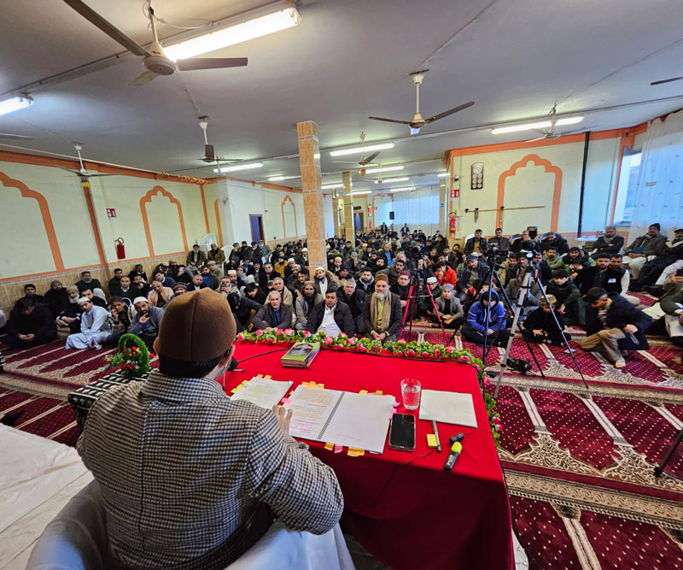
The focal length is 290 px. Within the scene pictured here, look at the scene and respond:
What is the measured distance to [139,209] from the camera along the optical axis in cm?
876

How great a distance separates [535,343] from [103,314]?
6620 mm

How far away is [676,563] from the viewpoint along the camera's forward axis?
1.47 meters

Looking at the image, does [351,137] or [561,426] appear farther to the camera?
[351,137]

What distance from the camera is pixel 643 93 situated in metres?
5.03

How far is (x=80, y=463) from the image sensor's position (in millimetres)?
2223

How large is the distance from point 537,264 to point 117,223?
982cm

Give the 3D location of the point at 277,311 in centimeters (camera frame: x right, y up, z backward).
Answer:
(-91, -38, -418)

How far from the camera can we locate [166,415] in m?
0.76

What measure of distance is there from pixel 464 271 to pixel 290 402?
5.53m

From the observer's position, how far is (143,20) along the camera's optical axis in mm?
2588

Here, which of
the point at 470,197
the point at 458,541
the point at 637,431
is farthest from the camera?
the point at 470,197

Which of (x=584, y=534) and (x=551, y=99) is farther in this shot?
(x=551, y=99)

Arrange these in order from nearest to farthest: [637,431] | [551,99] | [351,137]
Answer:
[637,431], [551,99], [351,137]

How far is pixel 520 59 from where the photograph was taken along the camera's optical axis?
11.9 ft

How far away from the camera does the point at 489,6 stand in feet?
8.65

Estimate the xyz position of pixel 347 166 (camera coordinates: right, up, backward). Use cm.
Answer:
(19, 403, -989)

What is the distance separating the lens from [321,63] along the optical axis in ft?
11.3

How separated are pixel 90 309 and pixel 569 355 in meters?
7.06

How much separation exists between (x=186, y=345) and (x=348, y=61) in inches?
153

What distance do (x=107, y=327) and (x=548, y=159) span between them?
1108 cm

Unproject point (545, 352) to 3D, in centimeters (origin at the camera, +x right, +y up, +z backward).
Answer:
(260, -86, -372)

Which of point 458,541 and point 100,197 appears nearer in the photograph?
point 458,541
